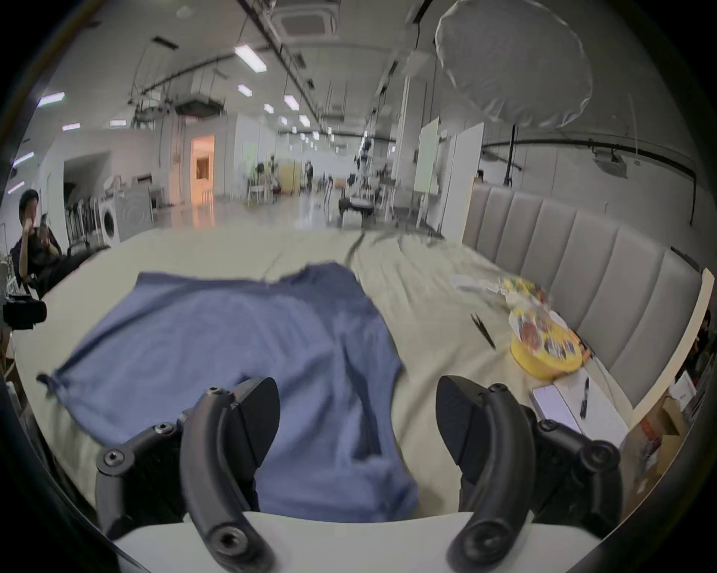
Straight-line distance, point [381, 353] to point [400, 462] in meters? Around 0.17 m.
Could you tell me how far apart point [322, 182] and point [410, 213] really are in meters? Around 3.64 m.
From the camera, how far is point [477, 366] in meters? Around 0.31 m.
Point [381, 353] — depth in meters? Around 0.32 m.
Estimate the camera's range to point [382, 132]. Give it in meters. Around 5.96 m.
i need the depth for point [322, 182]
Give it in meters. Around 6.63 m.
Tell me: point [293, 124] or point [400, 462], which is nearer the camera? Point [400, 462].
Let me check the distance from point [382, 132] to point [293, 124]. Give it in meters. Around 3.09 m.
